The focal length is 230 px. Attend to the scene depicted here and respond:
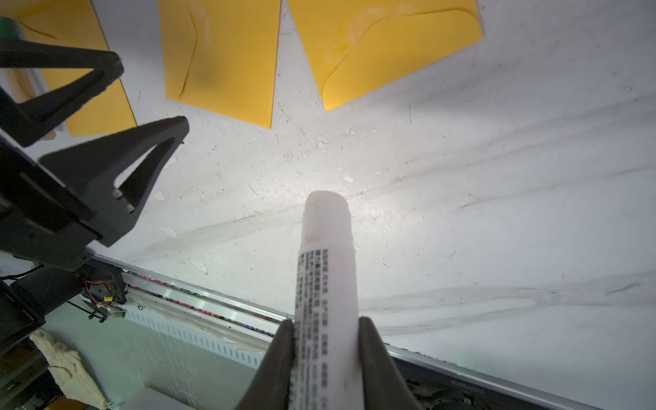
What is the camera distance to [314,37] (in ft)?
0.56

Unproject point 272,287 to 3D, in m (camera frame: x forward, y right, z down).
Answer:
(0.284, -0.064, 0.101)

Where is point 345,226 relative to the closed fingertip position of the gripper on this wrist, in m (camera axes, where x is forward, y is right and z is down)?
(0.005, 0.009, -0.040)

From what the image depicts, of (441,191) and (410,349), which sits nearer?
(441,191)

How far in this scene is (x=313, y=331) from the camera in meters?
0.08

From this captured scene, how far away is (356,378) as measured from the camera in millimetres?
66

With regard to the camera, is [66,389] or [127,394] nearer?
[127,394]

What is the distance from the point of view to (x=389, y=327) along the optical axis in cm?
25.9

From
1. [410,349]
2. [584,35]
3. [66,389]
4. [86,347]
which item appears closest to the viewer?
[584,35]

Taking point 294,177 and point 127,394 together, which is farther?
point 127,394

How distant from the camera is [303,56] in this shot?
0.581 feet

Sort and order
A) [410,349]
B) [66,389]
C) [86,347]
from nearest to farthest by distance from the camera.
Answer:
[410,349] < [86,347] < [66,389]

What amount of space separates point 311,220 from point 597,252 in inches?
8.93

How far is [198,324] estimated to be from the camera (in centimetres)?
36.2

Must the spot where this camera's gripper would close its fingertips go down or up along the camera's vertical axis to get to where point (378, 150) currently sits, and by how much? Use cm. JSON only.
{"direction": "up", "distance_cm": 8.9}

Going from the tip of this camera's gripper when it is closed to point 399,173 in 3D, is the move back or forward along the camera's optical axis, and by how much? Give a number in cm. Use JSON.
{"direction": "forward", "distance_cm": 9.6}

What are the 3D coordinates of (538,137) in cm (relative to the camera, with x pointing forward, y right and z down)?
(15.7, 14.7, -4.0)

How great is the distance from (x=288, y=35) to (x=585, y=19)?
0.599 feet

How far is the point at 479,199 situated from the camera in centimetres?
18.2

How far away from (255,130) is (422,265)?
0.20m

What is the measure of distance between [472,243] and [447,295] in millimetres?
57

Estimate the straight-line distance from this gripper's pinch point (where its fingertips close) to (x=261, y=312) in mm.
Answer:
249

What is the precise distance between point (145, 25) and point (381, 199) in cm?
25.2

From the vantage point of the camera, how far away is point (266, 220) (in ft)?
0.81

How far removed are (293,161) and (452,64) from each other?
138 millimetres

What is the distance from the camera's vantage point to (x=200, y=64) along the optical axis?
20.1cm

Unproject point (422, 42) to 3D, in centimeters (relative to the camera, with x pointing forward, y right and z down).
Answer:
(15.4, 6.6, -9.8)
